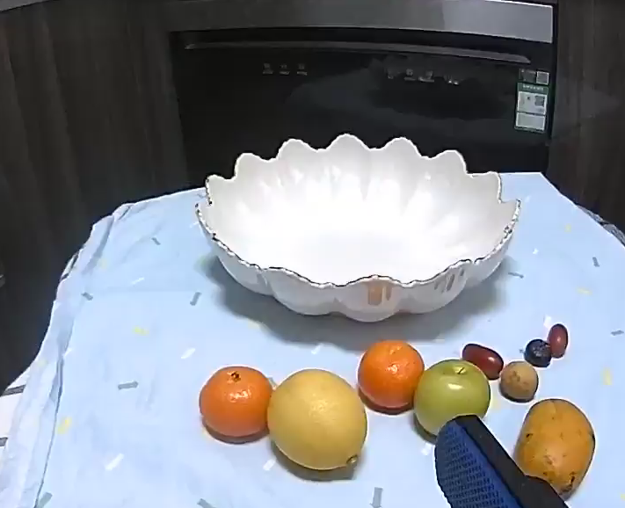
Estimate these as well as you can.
Q1. How much distance lies between the mango at (554, 445) and the green apple at (452, 393), point to point? (Unit: cm)
A1. My estimate is 6.9 centimeters.

Q2. How much distance lies between the yellow lemon at (316, 419) and the white scalloped bowl at (356, 230), point to point? (Unit: cm)
A2. My estimate is 29.3 centimeters.

Q3. How much distance lies between point (569, 37) and point (8, 73), point to point? (Unit: cm)
A3. My estimate is 72.4 centimeters.

Q4. How much distance lies between point (467, 32) and point (623, 2), point to point? (Unit: cm)
A4. My estimate is 22.8 centimeters.

Q5. How much distance lies between point (14, 151) and point (455, 11), point to point? (Unit: cm)
A5. My estimate is 60.9 centimeters.

Q6. I want to know how far the green apple at (452, 393) is from the camera. (Unit: cm)
A6. Somewhere near 30.3 centimeters.

